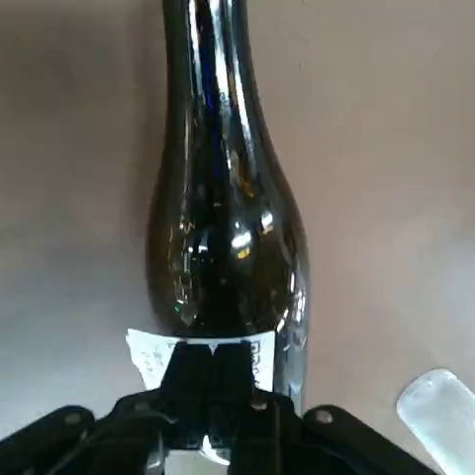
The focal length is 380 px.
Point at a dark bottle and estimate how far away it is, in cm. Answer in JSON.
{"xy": [227, 251], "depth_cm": 16.2}
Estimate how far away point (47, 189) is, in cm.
18.2
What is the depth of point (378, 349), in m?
0.395
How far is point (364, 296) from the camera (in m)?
0.335
